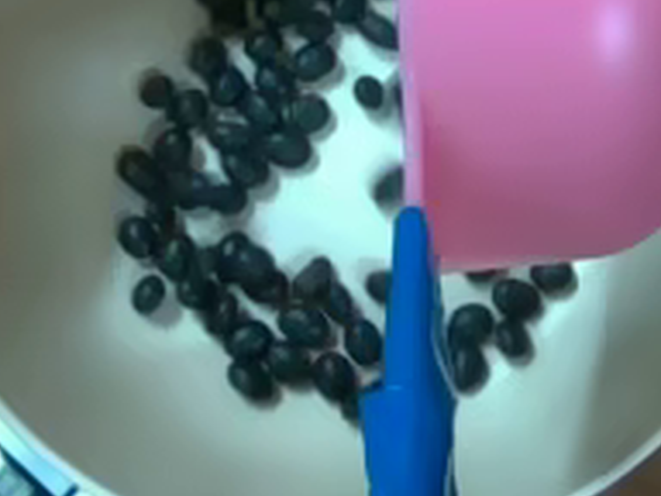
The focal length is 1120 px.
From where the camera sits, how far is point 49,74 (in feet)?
0.818

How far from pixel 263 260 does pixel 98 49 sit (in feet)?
0.198

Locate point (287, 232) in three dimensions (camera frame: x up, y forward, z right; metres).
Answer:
(0.004, 0.265, -0.009)

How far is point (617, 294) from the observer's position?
0.250 metres

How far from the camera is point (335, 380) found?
10.03 inches

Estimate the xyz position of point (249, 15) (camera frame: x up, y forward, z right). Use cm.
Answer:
(5.6, 27.1, -1.9)

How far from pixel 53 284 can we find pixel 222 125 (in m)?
0.055

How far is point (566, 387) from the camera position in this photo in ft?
0.796

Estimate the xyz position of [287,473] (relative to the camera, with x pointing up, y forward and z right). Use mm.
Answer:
(-47, 235, -9)

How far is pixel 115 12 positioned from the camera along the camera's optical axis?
25.9 cm

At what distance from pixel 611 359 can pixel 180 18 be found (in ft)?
0.420

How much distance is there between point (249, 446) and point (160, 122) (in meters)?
0.081

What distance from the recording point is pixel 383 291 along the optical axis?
0.258 m

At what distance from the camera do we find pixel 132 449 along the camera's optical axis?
218mm

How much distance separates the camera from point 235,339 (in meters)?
0.256

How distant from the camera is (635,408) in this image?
208 millimetres

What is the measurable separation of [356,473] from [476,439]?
0.028 metres

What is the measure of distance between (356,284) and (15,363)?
3.22 inches
